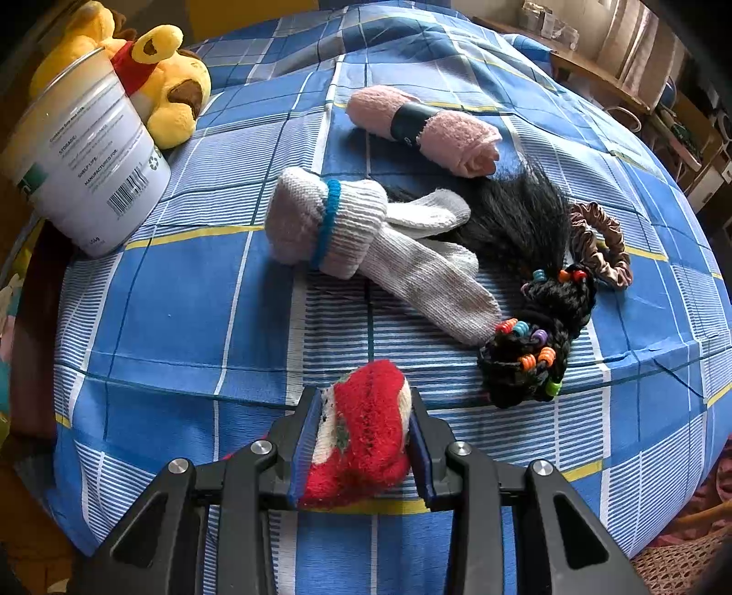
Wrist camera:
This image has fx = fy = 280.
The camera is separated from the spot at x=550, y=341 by 10.0 cm.
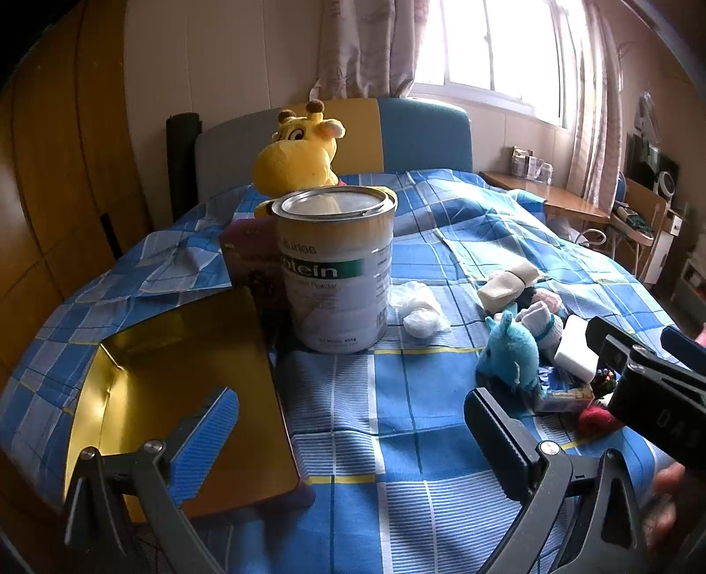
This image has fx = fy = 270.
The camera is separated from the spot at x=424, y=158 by 89.1 cm.
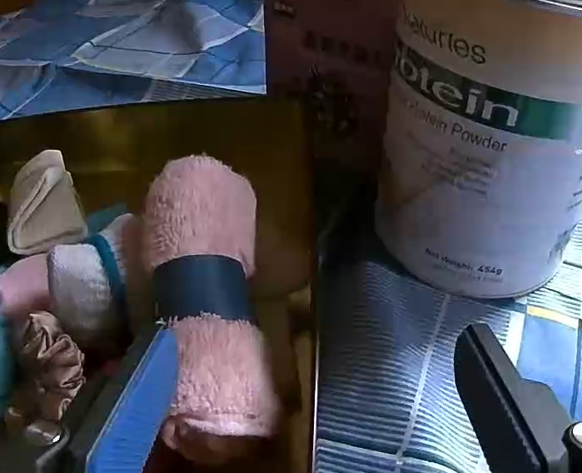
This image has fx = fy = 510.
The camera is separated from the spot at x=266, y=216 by 28.4 cm.
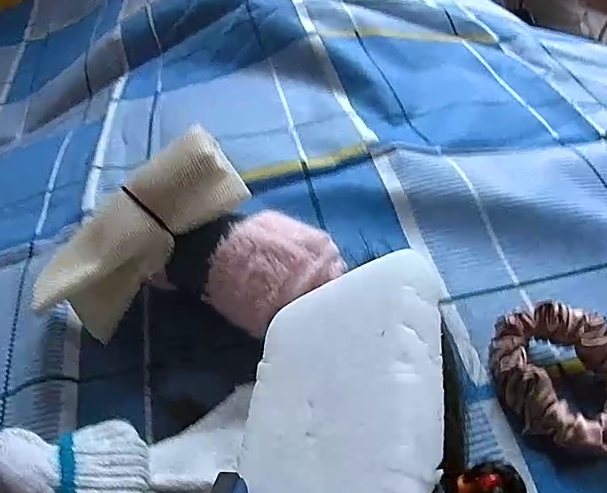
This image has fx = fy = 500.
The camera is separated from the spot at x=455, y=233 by 24.5 cm.
